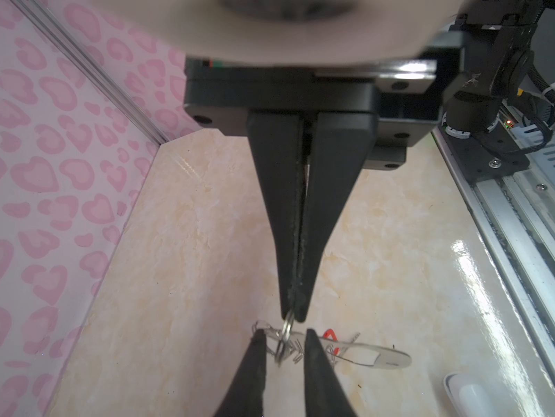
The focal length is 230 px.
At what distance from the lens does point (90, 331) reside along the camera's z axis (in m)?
0.468

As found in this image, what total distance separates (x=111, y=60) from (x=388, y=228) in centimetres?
76.6

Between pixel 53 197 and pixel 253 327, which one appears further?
pixel 53 197

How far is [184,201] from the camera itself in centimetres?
56.3

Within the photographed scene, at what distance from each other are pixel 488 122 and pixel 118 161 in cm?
81.6

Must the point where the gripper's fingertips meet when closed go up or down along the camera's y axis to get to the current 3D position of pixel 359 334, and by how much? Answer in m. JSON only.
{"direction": "down", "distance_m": 0.094}

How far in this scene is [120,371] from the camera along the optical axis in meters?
0.393

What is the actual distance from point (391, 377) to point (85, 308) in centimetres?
61.2

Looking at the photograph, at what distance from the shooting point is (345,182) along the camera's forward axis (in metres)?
0.082

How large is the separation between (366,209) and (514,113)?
0.856 ft

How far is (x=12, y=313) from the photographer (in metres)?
0.423

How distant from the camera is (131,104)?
703 millimetres

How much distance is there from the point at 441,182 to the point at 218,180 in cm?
43.9

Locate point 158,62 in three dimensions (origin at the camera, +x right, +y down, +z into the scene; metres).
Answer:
(-0.315, -0.361, 0.625)

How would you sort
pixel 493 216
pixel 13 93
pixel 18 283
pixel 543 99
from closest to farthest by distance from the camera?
pixel 493 216 → pixel 543 99 → pixel 18 283 → pixel 13 93

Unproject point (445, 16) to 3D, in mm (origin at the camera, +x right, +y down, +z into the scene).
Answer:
(30, -32, 40)

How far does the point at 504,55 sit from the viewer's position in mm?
247

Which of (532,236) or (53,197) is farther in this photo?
(53,197)

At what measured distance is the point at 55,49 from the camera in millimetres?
566

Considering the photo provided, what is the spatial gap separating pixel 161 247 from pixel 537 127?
26.59 inches

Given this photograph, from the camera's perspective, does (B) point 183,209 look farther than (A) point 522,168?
Yes

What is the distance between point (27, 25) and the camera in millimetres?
521

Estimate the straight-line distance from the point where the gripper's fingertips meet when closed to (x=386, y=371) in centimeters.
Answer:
23.5

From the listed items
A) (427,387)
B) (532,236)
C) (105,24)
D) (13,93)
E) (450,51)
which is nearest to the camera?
(450,51)

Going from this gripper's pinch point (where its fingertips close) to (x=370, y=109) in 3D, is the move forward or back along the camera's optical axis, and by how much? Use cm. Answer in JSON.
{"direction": "back", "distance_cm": 1.8}

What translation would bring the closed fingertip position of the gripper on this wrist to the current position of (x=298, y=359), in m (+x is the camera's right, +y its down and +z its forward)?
(0.026, 0.126, 0.197)

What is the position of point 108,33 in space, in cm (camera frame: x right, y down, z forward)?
(-41.1, -39.8, 57.5)
